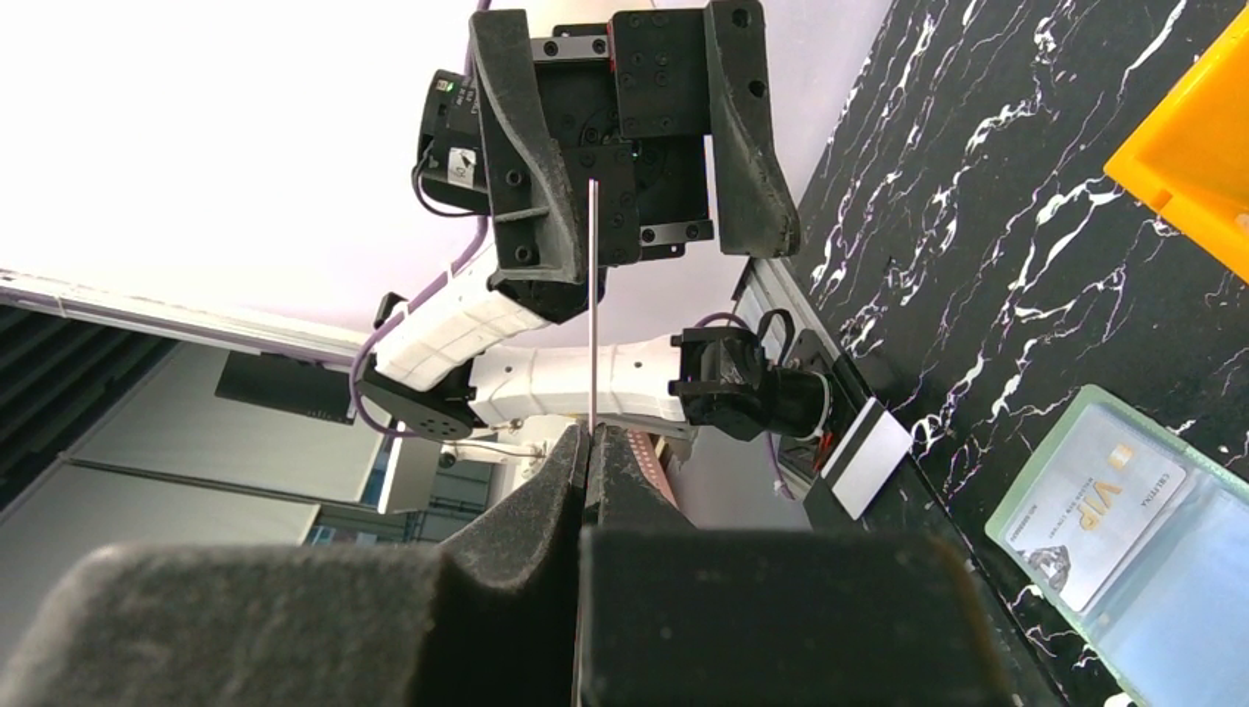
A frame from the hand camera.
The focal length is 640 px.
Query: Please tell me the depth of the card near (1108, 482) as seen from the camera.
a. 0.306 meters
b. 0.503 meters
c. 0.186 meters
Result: a
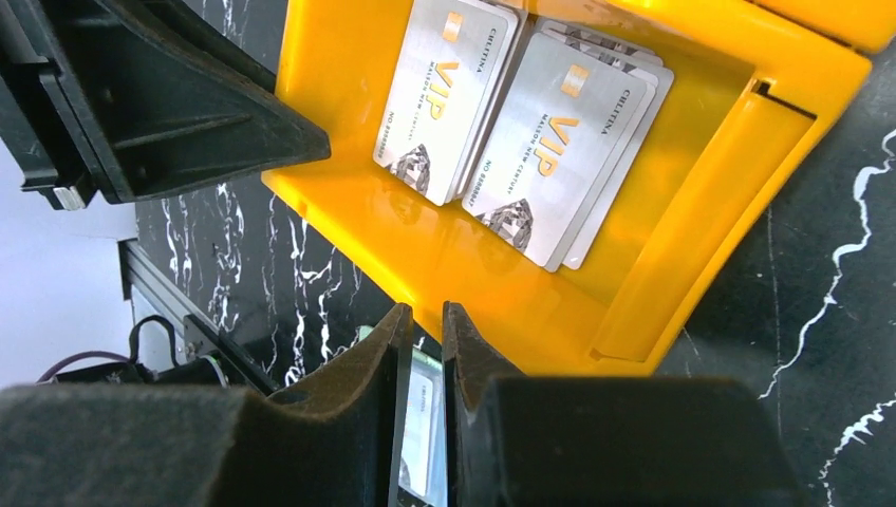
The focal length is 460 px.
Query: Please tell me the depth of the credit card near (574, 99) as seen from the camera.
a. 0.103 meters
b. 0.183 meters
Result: b
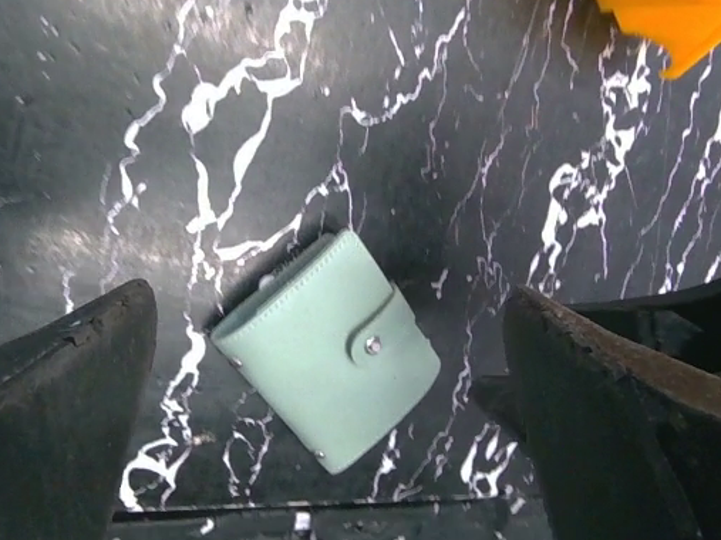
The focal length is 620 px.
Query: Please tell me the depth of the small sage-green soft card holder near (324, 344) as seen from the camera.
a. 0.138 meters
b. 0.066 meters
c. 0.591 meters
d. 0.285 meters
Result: d
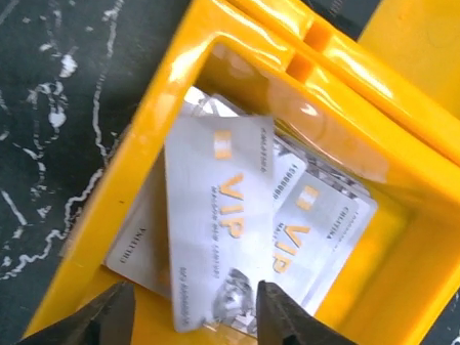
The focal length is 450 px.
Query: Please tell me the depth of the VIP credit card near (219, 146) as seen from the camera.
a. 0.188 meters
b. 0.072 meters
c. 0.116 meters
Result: a
